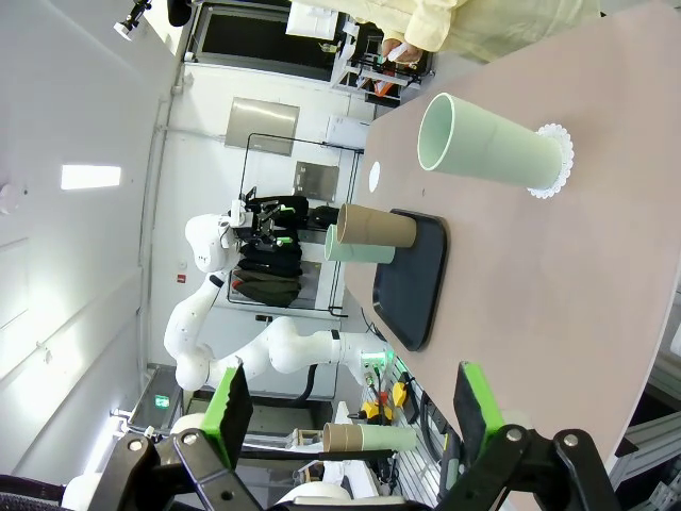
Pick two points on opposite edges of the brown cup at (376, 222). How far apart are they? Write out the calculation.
True size: about 7.0 cm
Edges: (375, 244), (378, 210)
Size in pixels = sqrt((378 - 375)^2 + (244 - 210)^2) = 34 px
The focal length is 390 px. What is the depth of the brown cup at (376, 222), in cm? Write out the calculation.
Depth = focal length * true size / size in pixels = 390 * 7.0 / 34 = 80.3 cm
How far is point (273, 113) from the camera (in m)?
4.240
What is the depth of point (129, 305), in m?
3.823
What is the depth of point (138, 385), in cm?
431.8
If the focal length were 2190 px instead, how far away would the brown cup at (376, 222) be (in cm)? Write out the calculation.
Depth = focal length * true size / size in pixels = 2190 * 7.0 / 34 = 450.9 cm
